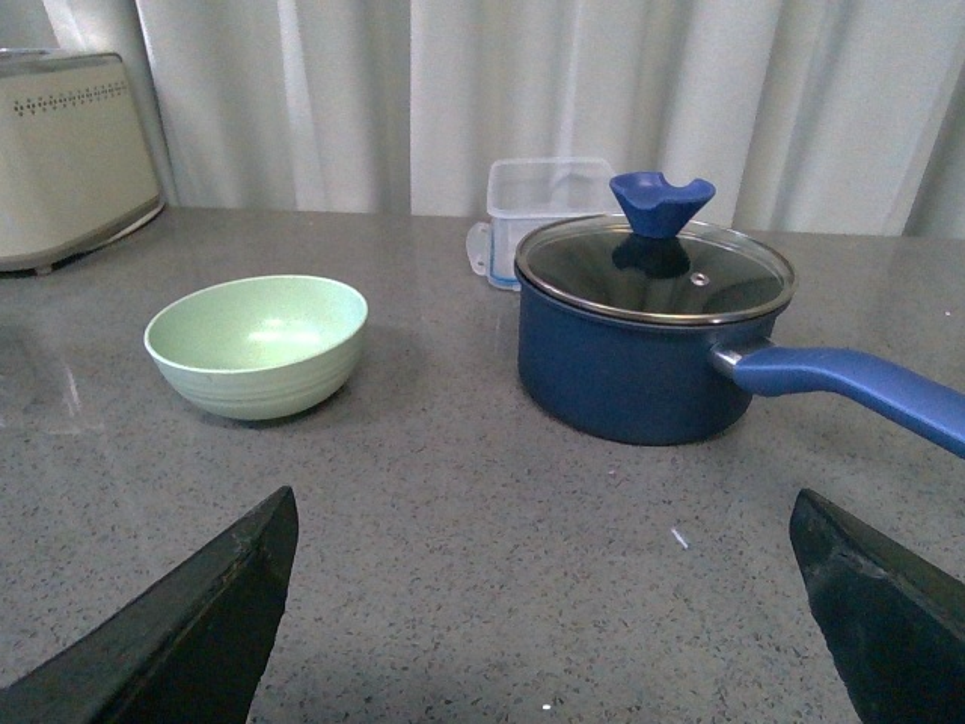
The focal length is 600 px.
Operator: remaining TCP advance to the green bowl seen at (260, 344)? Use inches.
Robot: 12.1 inches.
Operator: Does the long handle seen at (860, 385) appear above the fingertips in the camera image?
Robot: Yes.
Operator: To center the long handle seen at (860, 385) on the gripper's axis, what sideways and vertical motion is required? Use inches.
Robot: The sideways and vertical offset from the gripper's axis to the long handle seen at (860, 385) is 5.9 inches to the right and 2.4 inches down.
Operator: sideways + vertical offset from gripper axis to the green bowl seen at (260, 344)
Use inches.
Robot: In the tool frame, pointing the fingers straight at the green bowl seen at (260, 344) calls for a shift of 6.7 inches to the left and 5.2 inches down.
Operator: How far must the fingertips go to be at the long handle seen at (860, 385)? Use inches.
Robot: 8.3 inches, roughly.
